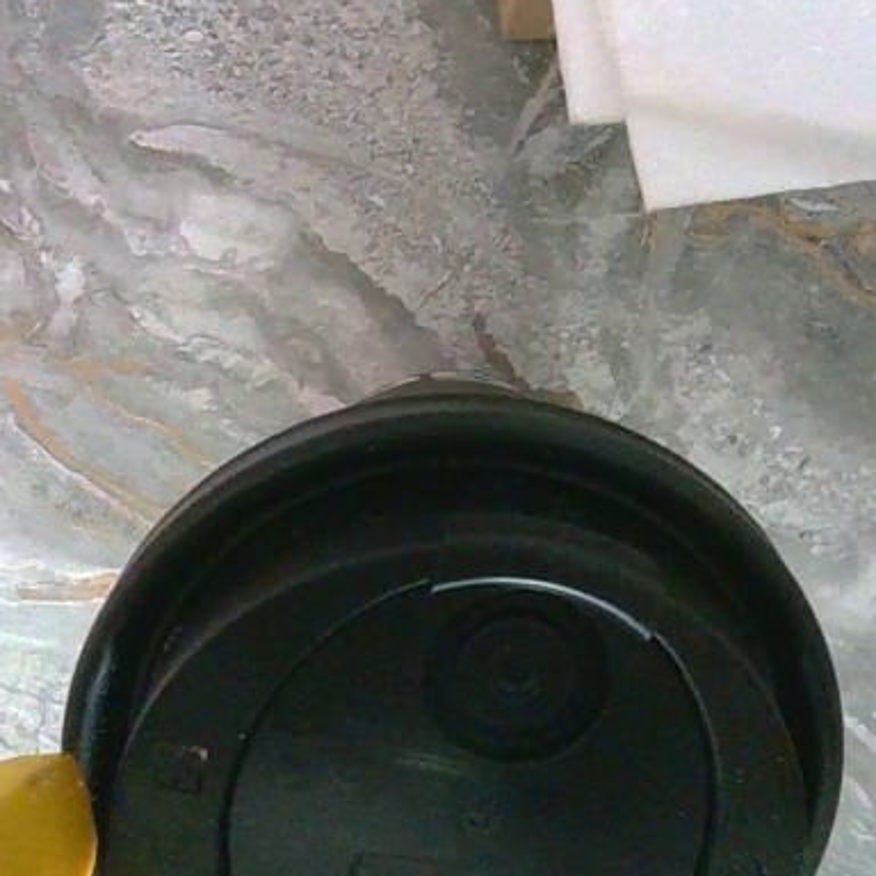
Query: What's the distance from the claw tips to the takeout coffee at (464, 751)? (in cm) Just the number.
Result: 1.1
